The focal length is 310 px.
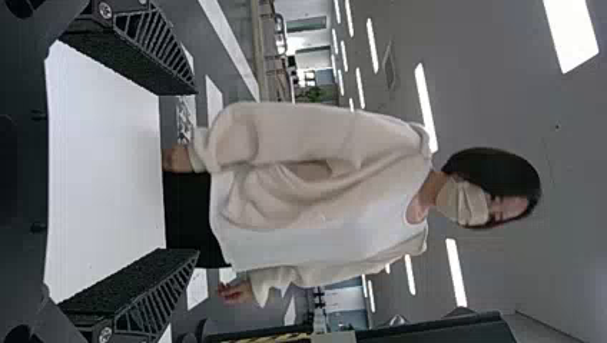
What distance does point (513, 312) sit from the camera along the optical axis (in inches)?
110.64

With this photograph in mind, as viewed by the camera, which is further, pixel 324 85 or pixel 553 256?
pixel 324 85

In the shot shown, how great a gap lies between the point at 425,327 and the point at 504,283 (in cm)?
191.7

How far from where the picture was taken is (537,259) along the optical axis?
2.400m

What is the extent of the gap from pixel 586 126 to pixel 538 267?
3.870 ft

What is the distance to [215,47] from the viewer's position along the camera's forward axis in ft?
12.600

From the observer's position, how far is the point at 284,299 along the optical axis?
671.8 centimetres

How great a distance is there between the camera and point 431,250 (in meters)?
4.815

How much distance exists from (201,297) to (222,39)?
330.2cm

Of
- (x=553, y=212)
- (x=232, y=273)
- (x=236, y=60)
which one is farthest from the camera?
(x=236, y=60)

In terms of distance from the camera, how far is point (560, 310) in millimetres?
2235

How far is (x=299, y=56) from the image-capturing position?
9.771 m

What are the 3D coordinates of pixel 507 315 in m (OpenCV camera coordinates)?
(1.854, 1.355, 2.870)

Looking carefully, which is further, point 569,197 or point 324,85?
point 324,85

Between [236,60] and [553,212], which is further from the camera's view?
[236,60]

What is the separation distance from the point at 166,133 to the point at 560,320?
10.490 ft

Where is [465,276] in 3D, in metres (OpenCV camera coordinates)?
(1.881, 1.275, 3.690)

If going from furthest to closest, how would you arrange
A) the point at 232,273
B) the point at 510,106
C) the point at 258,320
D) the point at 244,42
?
the point at 244,42 → the point at 258,320 → the point at 232,273 → the point at 510,106

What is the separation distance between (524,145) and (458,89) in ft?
3.850

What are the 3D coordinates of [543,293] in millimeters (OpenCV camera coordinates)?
(1818, 960, 2386)

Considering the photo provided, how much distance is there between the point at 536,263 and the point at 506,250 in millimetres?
374

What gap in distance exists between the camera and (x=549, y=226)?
224.3 centimetres

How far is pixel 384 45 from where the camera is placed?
239.25 inches
